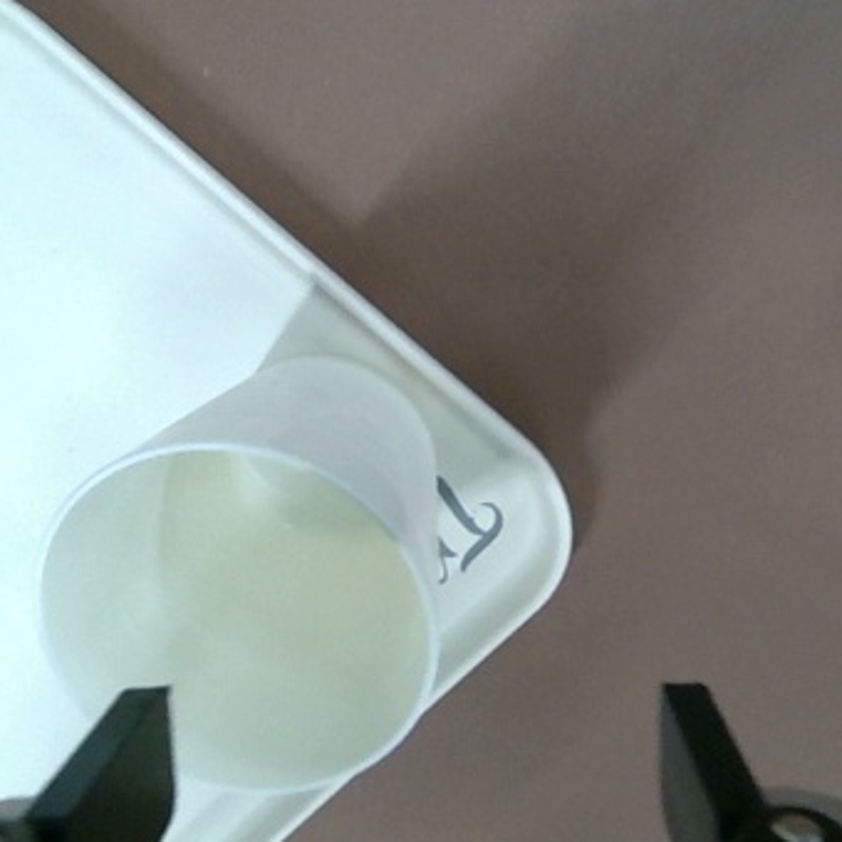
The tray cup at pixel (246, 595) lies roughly 7.5cm from the fingertips.
